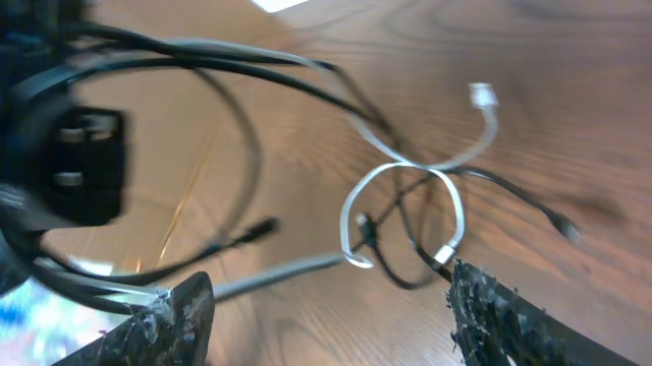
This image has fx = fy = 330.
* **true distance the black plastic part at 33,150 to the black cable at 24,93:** 1 in
